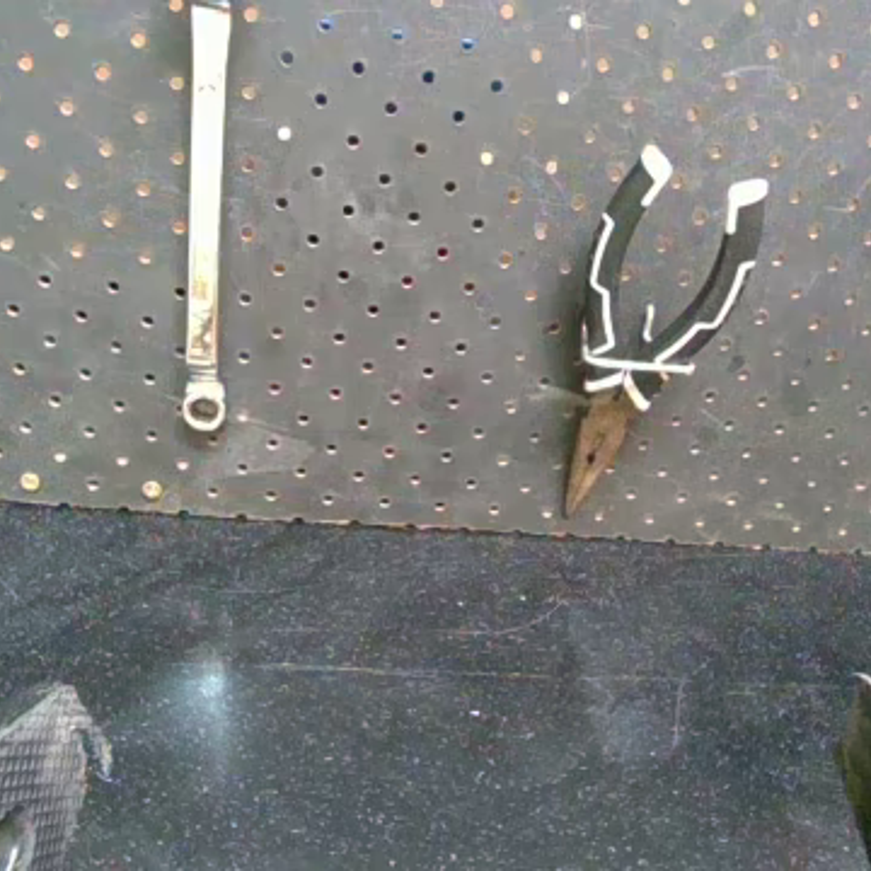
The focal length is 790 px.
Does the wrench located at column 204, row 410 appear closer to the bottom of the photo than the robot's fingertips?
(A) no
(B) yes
A

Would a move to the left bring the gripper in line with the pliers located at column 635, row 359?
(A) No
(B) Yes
A

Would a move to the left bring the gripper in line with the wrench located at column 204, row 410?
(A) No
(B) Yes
B

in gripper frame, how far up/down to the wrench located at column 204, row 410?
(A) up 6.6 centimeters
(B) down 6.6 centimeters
B

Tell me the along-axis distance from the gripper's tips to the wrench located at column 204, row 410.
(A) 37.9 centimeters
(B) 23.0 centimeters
B

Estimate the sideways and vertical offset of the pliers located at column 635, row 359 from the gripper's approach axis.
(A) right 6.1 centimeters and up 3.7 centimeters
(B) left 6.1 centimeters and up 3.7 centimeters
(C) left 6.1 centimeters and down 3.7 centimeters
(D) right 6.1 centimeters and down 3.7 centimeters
D

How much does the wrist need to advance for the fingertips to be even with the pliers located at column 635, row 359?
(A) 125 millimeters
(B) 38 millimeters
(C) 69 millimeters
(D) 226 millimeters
D

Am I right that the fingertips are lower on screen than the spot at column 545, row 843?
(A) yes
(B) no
B

